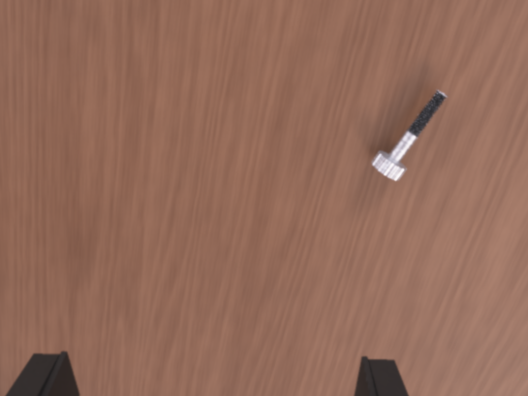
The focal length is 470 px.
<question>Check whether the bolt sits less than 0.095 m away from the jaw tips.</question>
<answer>no</answer>
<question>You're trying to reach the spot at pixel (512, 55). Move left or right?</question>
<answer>right</answer>
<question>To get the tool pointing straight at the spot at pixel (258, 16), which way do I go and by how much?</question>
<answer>right by 0.009 m; up by 0.061 m</answer>
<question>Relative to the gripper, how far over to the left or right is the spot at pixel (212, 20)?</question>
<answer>left by 0.010 m</answer>
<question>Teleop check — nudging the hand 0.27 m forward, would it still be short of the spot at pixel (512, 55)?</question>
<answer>no</answer>
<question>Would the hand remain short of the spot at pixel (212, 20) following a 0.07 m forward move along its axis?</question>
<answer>yes</answer>
